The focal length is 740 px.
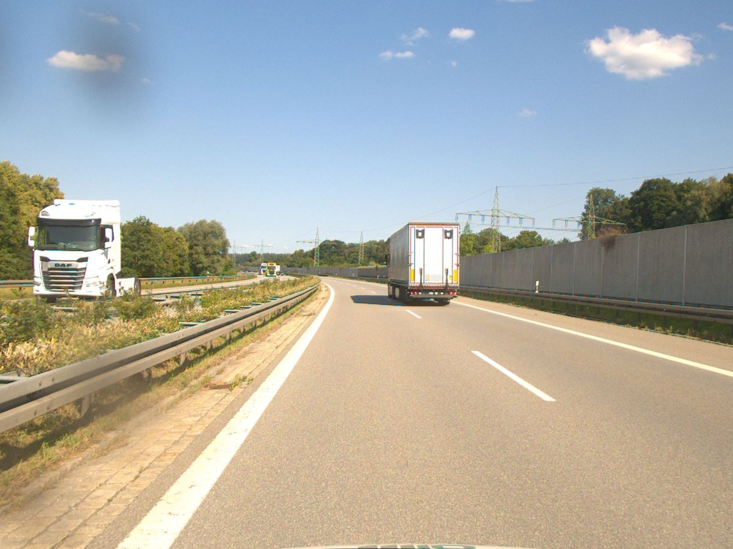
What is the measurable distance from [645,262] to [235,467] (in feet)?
82.8

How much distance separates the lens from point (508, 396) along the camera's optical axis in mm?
9630

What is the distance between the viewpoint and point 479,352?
49.7 ft

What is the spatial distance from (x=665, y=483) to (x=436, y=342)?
1156 centimetres

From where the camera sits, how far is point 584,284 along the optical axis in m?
35.2

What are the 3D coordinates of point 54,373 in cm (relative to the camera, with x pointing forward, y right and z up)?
(586, -245, -74)

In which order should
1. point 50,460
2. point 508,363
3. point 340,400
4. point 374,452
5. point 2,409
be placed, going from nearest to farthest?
point 2,409
point 50,460
point 374,452
point 340,400
point 508,363

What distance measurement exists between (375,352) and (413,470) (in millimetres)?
8930

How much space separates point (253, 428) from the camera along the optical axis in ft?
24.5

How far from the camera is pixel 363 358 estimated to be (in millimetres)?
13884

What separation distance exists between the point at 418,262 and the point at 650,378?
953 inches

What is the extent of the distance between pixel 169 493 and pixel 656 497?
3.44 metres

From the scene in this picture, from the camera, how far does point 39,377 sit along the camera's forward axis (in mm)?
5850

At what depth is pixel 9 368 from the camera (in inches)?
241

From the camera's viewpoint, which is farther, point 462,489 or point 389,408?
point 389,408

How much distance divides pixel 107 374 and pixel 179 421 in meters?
1.41

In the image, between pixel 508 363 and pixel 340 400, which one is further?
pixel 508 363

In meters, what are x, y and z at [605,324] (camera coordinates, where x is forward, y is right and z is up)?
(24.37, 7.92, -1.58)

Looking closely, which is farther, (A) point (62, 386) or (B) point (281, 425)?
(B) point (281, 425)

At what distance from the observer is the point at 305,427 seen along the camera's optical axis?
7578mm

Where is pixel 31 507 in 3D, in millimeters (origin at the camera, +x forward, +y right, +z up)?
(4983, -2236, -1482)

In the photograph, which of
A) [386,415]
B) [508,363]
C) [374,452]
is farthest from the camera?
[508,363]

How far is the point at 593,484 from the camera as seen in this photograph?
18.0ft
